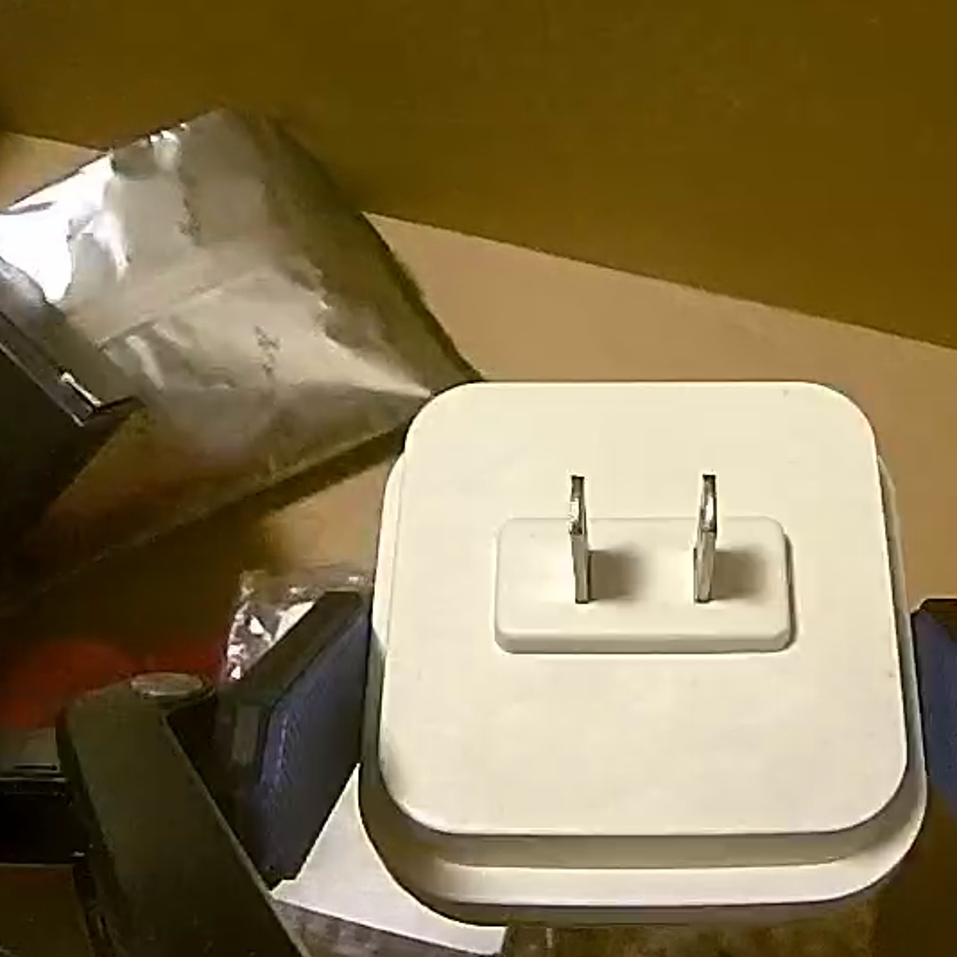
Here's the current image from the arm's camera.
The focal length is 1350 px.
Question: To centre the white adapter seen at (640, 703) in view, should the wrist camera pan left or right?
Answer: right

Question: Measuring x from the photo's centre, increasing to the right, is the white adapter's horizontal error negative or positive?
Answer: positive

